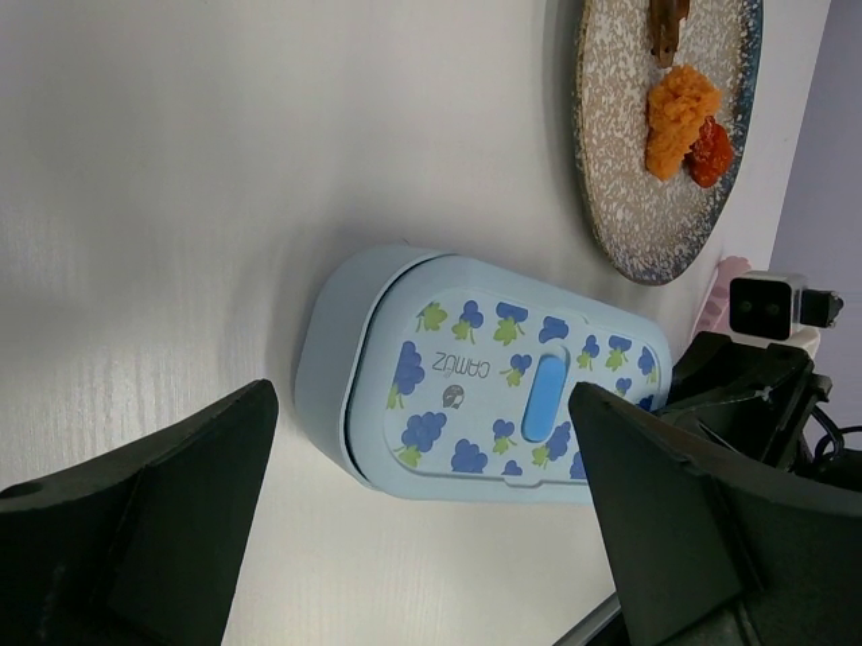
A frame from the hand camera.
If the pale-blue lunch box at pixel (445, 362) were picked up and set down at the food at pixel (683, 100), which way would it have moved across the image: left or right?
right
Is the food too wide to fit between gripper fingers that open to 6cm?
no
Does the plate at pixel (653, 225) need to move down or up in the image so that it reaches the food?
up
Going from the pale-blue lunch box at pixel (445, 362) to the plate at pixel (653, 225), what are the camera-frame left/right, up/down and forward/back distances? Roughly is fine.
right: 16cm / up: 9cm / forward: 19cm
